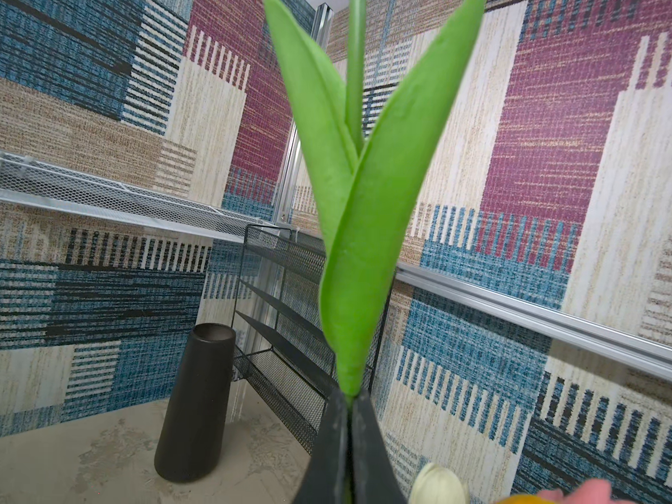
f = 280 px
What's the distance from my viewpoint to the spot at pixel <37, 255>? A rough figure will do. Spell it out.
twenty inches
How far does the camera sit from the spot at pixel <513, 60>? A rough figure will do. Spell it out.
seventeen inches
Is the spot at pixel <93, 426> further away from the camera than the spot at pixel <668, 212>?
yes
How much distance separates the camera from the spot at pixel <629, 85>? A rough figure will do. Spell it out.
thirteen inches
